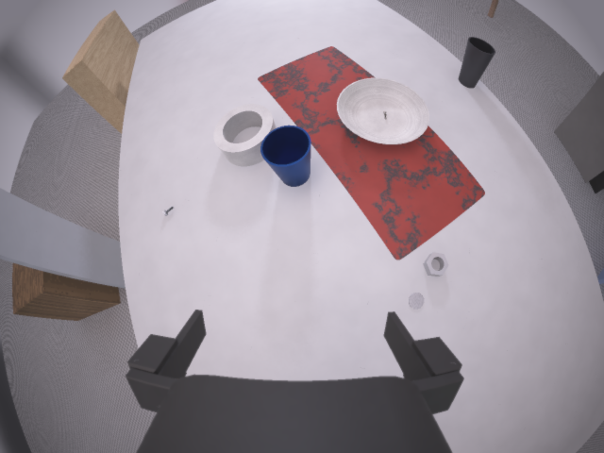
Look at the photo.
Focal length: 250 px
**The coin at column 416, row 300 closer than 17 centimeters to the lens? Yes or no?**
No

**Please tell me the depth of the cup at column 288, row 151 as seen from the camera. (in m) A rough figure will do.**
0.40

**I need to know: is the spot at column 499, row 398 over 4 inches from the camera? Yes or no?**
Yes

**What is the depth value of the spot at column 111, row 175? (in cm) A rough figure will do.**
153

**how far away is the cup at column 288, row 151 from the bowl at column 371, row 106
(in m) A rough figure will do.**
0.20

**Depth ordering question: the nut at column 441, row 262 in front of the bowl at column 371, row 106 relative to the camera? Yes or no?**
Yes

